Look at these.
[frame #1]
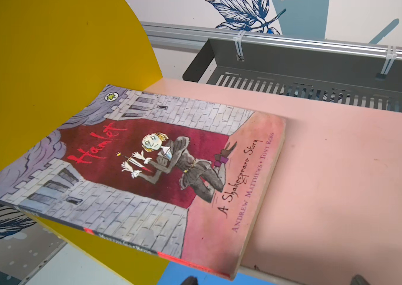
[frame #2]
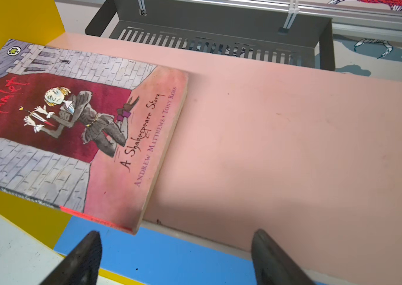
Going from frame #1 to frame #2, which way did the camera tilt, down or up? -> Down.
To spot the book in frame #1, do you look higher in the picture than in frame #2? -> No.
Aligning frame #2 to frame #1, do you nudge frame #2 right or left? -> Right.
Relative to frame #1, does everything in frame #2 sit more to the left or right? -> Left.
